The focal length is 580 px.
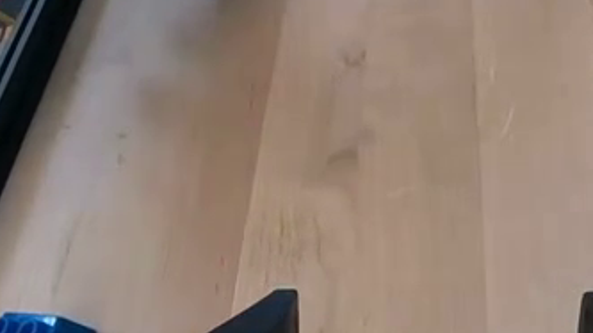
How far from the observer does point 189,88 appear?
11.77 inches

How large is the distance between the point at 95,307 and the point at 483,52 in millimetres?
187

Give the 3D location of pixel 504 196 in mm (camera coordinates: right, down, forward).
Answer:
(69, 10, 182)

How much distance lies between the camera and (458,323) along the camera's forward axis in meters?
0.167

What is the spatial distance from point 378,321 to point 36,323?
0.130 m

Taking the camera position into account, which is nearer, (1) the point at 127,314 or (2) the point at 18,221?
(1) the point at 127,314

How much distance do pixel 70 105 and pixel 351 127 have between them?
0.181 metres

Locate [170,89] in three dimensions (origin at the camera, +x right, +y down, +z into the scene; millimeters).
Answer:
(-61, -37, 306)

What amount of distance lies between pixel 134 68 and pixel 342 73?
0.434 feet

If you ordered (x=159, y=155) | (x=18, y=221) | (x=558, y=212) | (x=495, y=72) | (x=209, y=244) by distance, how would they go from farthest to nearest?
(x=18, y=221), (x=159, y=155), (x=209, y=244), (x=495, y=72), (x=558, y=212)

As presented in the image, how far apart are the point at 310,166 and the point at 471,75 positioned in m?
0.071

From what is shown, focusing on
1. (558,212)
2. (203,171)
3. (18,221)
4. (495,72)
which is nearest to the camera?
(558,212)

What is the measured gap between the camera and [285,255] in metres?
0.214

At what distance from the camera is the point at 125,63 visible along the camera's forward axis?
1.113 feet

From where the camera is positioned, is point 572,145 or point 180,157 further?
point 180,157

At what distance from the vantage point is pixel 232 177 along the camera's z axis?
250 millimetres

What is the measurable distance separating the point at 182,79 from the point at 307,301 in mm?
152

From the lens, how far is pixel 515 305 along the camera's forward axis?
0.161 metres

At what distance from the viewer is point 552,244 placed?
0.165 metres

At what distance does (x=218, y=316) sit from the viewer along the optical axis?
214 millimetres

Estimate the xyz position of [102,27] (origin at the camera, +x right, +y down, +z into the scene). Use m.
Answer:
(-0.112, -0.081, 0.372)

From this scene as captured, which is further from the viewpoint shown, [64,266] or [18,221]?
[18,221]

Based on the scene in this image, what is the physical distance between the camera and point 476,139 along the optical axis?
7.86 inches
